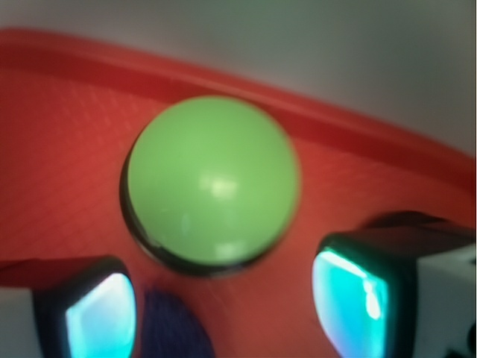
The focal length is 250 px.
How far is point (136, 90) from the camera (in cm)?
13.7
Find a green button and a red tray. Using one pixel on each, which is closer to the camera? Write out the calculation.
Green button: at (214, 174), depth ≈ 9.7 cm
Red tray: at (78, 98), depth ≈ 13.3 cm
Depths: 9.7 < 13.3
Answer: green button
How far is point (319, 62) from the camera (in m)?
0.12
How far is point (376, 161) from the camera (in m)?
0.15
